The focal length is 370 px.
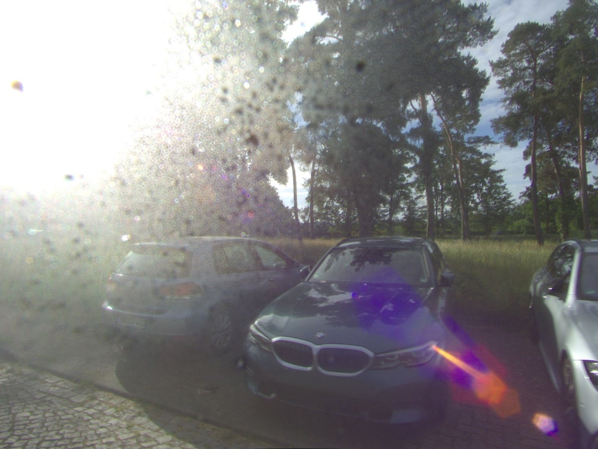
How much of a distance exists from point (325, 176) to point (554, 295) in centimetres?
5415

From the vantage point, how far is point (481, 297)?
596 centimetres

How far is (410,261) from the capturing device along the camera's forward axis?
4992 mm

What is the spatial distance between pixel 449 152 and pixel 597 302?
52786mm

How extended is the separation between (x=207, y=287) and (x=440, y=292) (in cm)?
270

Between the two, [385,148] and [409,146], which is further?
[409,146]

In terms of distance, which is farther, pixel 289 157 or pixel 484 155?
pixel 484 155

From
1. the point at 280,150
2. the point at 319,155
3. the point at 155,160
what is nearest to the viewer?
the point at 280,150

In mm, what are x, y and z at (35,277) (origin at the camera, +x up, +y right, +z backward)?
(-1099, -5718, -7895)

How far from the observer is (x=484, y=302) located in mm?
5897

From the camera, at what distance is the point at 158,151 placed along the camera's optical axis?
2720 cm

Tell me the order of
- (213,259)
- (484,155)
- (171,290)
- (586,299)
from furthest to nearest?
(484,155)
(213,259)
(171,290)
(586,299)

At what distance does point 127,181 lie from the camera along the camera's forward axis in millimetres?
30693

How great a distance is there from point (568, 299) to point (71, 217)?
5806 cm

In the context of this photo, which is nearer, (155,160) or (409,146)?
(409,146)

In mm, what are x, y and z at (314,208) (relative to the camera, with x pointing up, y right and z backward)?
(2263, 2328, -54587)

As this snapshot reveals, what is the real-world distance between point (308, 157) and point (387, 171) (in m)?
2.08

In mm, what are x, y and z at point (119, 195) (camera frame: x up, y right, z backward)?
(2004, -13082, -26578)

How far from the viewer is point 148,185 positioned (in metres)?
31.4

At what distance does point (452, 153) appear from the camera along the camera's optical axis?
51.6 metres

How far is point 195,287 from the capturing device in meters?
4.27

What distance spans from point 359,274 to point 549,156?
44.5 m

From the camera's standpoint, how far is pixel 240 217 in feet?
84.8
